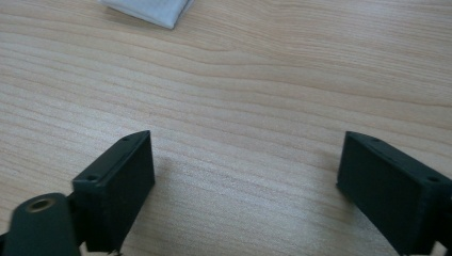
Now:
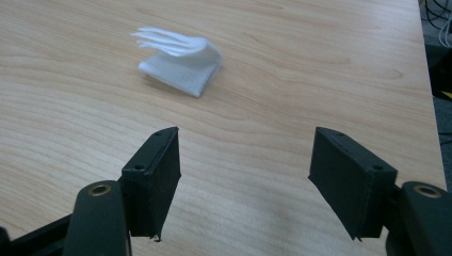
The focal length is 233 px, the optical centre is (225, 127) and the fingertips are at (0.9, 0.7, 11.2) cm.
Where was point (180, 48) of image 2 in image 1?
out of view
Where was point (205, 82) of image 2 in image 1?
[179, 11]
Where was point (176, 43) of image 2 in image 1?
out of view
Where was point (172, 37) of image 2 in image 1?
out of view
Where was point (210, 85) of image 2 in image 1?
[186, 15]
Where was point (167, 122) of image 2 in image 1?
[136, 59]
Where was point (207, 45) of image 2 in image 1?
out of view
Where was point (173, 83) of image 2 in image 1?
[140, 13]
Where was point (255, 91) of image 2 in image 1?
[241, 18]
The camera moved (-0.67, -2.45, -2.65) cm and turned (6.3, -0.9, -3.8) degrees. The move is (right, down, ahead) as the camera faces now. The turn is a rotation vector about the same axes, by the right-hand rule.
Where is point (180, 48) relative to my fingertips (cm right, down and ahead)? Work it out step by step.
In image 1: out of view, so can't triangulate
Estimated depth ≈ 15.5 cm
Right of the camera = (x − centre x) × depth ÷ focal length = (180 − 225) × 15.5 ÷ 233 = -3.0 cm
Down from the camera = (y − centre y) × depth ÷ focal length = (48 − 127) × 15.5 ÷ 233 = -5.3 cm
Offset = (right, down, depth) − fingertips = (-3.0, -5.3, 15.5) − (0.9, 0.7, 11.2) = (-3.9, -6.0, 4.3) cm
Between the fingers? no
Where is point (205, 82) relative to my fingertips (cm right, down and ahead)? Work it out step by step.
In image 1: (179, 11)
Lens distortion: small
Without the rotation = (179, 11) rotated by (-6.3, 0.9, 3.8) degrees = (191, 39)
Disparity in y = 39 − 82 = -43 px
Pixels from centre = 39 − 127 = -88 px
Depth = (focal length × move down − pixels from centre × move ahead) ÷ disparity = (233 × (-2.45) − (-88) × (-2.65)) ÷ (-43) = (-570.85 − 233.2) ÷ (-43) = -804.05 ÷ (-43) = 18.7 cm
Right of the camera = (x − centre x) × depth ÷ focal length = (205 − 225) × 18.7 ÷ 233 = -1.6 cm
Down from the camera = (y − centre y) × depth ÷ focal length = (82 − 127) × 18.7 ÷ 233 = -3.6 cm
Offset = (right, down, depth) − fingertips = (-1.6, -3.6, 18.7) − (0.9, 0.7, 11.2) = (-2.5, -4.3, 7.5) cm
Between the fingers? no
